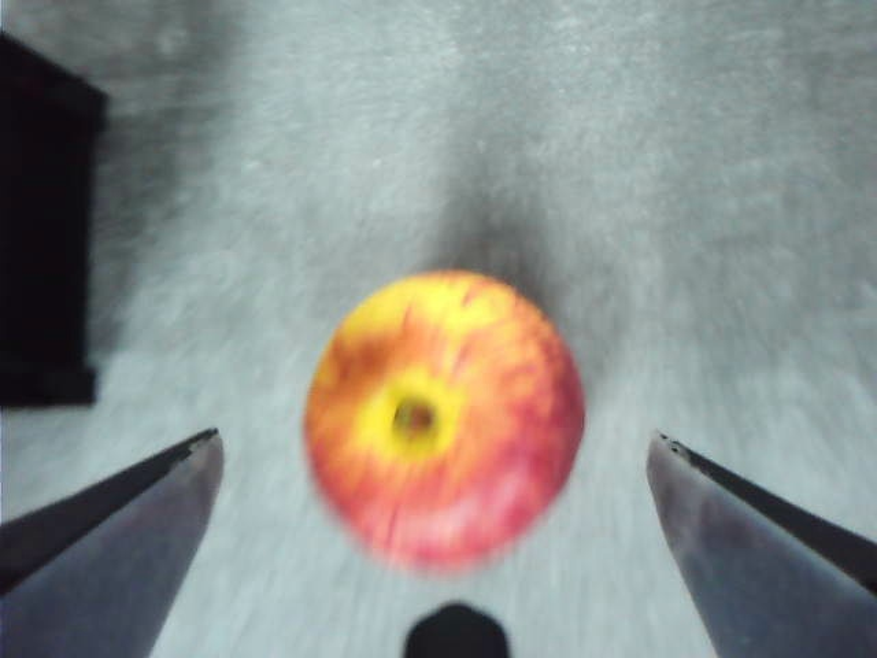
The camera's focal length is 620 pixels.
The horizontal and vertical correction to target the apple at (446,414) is 0.0 in to the left and 0.1 in up.
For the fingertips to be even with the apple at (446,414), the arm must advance 0.4 in.
